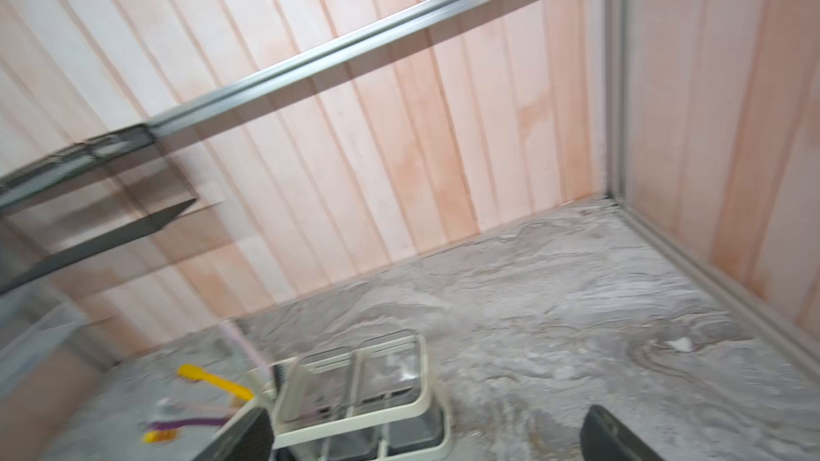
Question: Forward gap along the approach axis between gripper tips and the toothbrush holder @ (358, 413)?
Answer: About 0.160 m, forward only.

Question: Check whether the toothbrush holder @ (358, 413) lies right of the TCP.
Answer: no

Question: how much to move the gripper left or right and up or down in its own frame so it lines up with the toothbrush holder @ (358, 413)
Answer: You'd move 0.074 m to the left and 0.205 m down.

